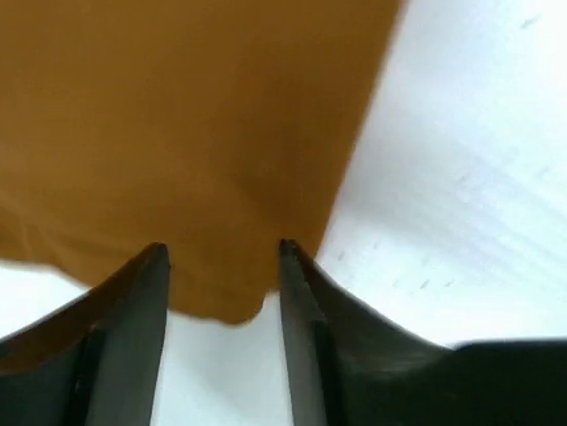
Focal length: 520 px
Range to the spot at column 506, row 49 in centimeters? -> Its depth is about 16.7 centimeters.
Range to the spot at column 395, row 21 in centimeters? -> Its depth is about 17.4 centimeters.
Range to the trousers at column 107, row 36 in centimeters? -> Its depth is about 18.9 centimeters.
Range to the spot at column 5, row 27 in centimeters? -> Its depth is about 20.1 centimeters.
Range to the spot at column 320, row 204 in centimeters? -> Its depth is about 19.4 centimeters.
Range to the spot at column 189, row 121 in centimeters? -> Its depth is about 18.7 centimeters.
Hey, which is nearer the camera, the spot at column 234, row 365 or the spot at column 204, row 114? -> The spot at column 204, row 114 is closer.
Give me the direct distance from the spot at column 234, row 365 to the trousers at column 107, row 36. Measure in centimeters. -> Close to 14.6 centimeters.
